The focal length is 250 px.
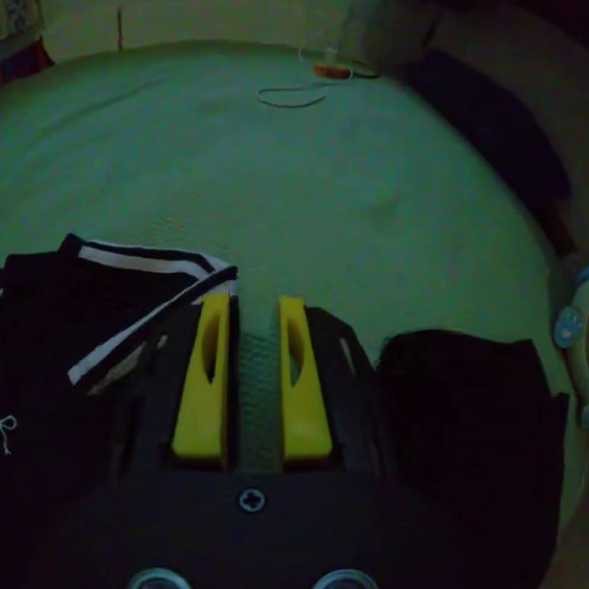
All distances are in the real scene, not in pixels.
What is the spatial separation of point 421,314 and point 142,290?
0.29 m

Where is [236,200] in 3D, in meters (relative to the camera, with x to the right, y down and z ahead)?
(-0.068, -0.115, 0.292)

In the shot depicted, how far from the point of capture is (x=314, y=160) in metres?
0.37

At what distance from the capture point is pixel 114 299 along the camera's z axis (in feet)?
0.65

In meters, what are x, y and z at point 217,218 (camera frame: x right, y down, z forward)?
(-0.086, -0.087, 0.273)

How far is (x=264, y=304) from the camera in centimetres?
23.7

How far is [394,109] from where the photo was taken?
23.04 inches

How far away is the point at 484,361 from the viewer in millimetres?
230

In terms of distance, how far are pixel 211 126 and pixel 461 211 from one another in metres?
0.46

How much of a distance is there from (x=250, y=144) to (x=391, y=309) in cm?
31.5

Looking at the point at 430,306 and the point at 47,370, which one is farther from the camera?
the point at 430,306

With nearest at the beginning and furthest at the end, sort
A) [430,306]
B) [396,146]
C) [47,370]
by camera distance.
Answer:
[47,370] < [430,306] < [396,146]

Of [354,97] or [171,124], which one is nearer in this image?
[171,124]

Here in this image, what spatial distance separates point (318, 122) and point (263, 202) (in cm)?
27.9

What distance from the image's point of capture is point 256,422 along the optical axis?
186mm

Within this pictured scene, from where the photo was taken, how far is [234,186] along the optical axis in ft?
0.99

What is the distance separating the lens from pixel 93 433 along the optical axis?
146mm

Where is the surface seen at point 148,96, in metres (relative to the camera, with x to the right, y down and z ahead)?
(-0.308, -0.453, 0.409)

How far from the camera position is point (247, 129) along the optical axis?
1.245 feet

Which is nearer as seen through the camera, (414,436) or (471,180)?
(414,436)

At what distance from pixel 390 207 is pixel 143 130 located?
427 millimetres

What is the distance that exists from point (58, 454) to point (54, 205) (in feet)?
1.02

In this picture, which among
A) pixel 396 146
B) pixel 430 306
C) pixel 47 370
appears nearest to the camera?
pixel 47 370
